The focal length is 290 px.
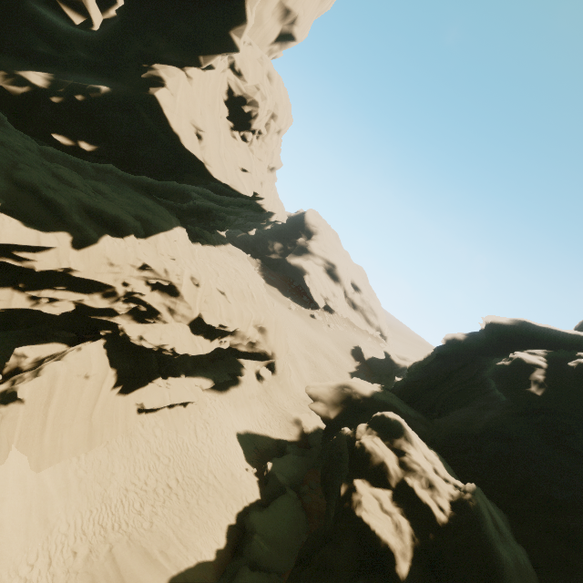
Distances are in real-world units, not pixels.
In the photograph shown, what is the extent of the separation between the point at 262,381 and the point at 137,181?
20720mm

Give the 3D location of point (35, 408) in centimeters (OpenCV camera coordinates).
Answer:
(-979, 447, 1112)

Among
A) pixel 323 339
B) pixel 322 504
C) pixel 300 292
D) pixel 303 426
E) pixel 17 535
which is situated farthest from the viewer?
pixel 300 292

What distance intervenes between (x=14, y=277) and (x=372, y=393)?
69.8ft

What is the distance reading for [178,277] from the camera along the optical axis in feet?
55.5

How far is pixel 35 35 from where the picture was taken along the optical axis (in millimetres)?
12156

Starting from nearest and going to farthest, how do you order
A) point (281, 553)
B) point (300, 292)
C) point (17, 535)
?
point (17, 535)
point (281, 553)
point (300, 292)

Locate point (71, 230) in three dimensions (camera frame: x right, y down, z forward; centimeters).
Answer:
(-932, -257, 1234)

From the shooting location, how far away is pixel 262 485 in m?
17.5

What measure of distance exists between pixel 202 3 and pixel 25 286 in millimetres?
13867

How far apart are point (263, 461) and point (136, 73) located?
923 inches

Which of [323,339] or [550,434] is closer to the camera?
[550,434]

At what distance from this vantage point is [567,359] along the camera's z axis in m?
16.5

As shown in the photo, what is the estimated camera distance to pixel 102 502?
12.1 meters

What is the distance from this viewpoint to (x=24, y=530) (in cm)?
986

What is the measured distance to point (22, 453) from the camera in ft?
35.4

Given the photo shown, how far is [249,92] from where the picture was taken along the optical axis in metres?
19.0

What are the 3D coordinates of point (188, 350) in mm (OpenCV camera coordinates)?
(-5764, 3275, 16250)

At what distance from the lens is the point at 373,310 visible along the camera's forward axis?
77625 mm

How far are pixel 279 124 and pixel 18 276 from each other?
60.1 feet

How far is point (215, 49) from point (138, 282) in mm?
12511

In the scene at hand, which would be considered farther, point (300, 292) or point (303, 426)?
point (300, 292)

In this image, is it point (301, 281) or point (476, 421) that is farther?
point (301, 281)
